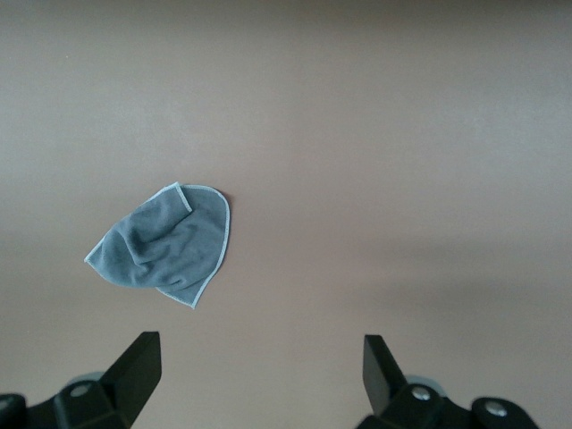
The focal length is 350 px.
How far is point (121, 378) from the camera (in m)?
0.114
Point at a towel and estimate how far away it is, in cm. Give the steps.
Position in the image: (167, 246)
Edges: (118, 222), (224, 254)
Span in the image = √((224 - 118)² + (254 - 222)²) = 111 px
True span ≈ 18.4 cm
Distance from the camera = focal length · true span / span in the image = 350 · 18.4 / 111 = 58.0 cm
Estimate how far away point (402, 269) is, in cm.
58.2
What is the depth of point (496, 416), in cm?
9.2
